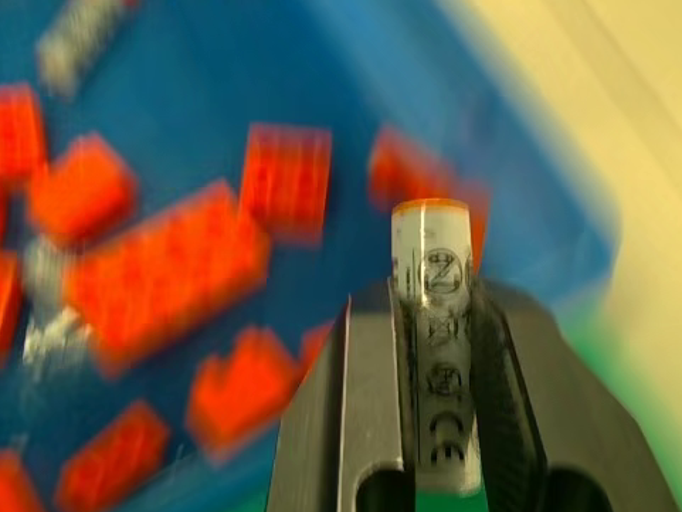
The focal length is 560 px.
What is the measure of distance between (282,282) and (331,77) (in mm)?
85

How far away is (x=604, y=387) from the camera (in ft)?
0.214

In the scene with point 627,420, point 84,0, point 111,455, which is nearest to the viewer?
point 627,420

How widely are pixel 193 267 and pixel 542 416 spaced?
0.141m

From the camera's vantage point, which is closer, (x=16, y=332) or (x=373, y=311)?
(x=373, y=311)

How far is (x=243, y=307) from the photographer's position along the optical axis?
184mm

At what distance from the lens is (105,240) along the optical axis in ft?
0.639

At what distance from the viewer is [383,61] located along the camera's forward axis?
8.60 inches

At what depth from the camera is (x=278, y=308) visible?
0.184 metres

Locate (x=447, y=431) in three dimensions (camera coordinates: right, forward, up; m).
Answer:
(0.017, 0.090, -0.028)

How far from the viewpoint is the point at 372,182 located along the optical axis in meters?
0.200

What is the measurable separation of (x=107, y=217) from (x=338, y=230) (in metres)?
0.081

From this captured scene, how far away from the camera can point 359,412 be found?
0.063 meters

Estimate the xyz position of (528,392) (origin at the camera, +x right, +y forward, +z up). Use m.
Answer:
(0.022, 0.064, -0.016)

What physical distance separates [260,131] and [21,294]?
10.0 centimetres

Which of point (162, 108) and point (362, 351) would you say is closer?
point (362, 351)

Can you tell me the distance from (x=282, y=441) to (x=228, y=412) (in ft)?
0.370

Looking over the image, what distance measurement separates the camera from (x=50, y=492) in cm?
16.7

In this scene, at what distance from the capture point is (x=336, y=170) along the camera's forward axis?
7.96 inches

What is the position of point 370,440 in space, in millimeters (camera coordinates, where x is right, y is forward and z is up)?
(3, 61, -20)

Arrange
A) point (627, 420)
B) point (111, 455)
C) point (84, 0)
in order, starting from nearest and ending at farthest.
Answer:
1. point (627, 420)
2. point (111, 455)
3. point (84, 0)

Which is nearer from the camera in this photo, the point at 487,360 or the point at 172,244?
the point at 487,360
